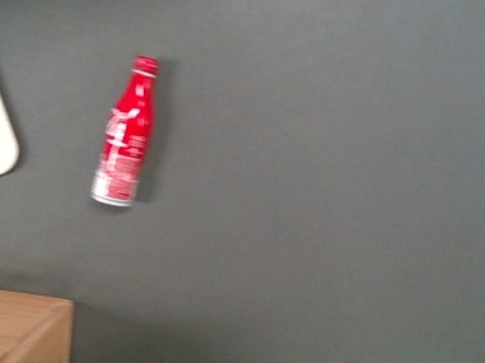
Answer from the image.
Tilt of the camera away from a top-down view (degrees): 6
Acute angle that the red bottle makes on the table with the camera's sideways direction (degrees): 74
